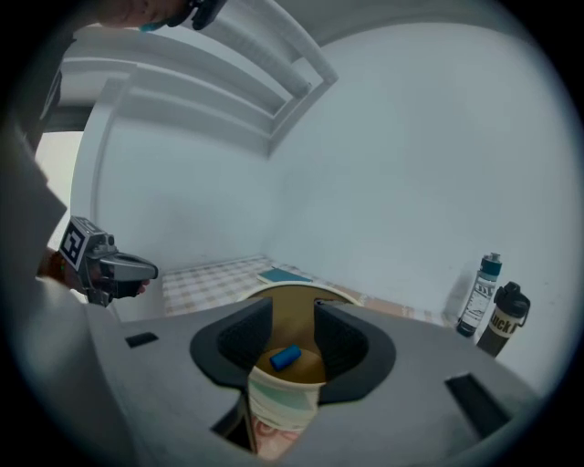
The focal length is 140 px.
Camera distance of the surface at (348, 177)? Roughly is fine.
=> around 56 centimetres
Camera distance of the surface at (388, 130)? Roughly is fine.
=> around 42 centimetres
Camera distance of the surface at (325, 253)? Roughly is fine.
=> around 65 centimetres
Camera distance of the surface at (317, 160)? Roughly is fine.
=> around 65 centimetres
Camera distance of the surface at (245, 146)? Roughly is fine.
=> around 77 centimetres
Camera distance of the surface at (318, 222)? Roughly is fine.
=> around 66 centimetres
